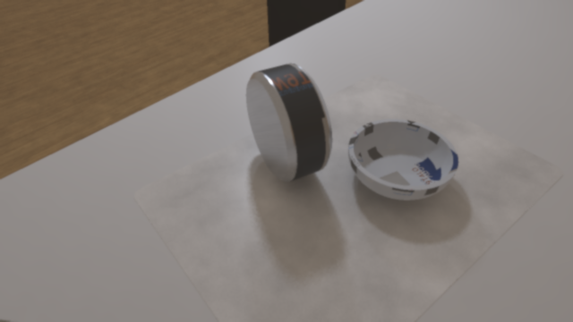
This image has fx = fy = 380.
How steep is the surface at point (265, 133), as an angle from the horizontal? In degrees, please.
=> 90
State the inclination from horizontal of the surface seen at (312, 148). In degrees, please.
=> 81
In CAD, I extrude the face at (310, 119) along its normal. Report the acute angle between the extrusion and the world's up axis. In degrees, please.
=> 53
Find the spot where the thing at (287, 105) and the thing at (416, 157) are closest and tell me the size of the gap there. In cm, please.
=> 1.7
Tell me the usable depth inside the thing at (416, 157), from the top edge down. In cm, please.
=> 2.1
